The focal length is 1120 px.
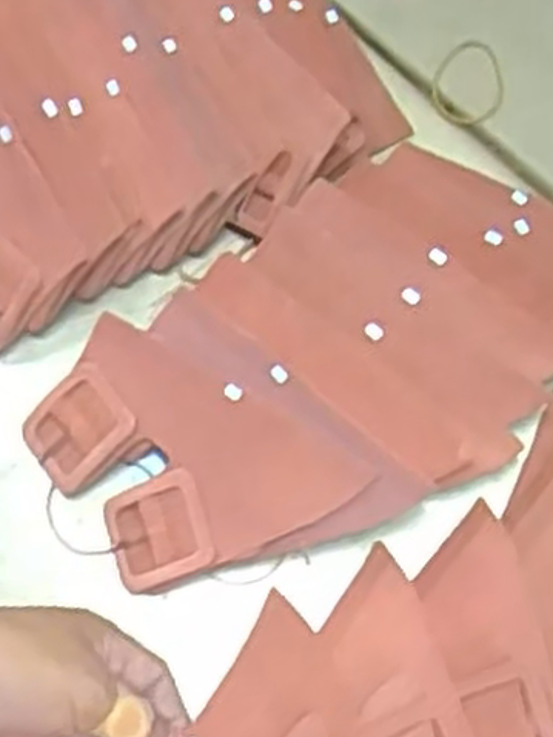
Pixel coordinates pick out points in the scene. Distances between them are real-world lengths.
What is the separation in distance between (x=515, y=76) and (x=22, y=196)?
0.27 meters

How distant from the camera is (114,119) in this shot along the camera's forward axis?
0.56 metres

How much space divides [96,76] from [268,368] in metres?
0.18

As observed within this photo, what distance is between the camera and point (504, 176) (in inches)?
22.61

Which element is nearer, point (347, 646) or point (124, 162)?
point (347, 646)

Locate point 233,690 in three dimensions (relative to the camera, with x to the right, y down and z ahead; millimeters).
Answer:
(-18, 138, 487)

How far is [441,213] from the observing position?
1.783 feet

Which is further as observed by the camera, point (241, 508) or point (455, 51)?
point (455, 51)

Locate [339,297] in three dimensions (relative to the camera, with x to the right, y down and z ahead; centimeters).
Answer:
(3.0, -3.3, 52.0)

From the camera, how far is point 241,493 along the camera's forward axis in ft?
1.64

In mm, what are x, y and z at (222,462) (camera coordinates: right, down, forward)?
(-24, 42, 507)

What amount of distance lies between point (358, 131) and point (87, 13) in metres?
0.15

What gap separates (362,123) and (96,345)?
7.09 inches

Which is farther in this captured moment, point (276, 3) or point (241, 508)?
point (276, 3)

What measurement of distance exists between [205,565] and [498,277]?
0.19 meters

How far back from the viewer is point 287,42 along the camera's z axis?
59.3cm

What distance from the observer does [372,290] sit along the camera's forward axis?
20.48 inches

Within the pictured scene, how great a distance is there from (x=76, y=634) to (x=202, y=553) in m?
0.07

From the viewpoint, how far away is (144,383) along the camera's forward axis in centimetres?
52.8

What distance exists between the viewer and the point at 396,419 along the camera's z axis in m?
0.50

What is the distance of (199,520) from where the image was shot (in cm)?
50.3
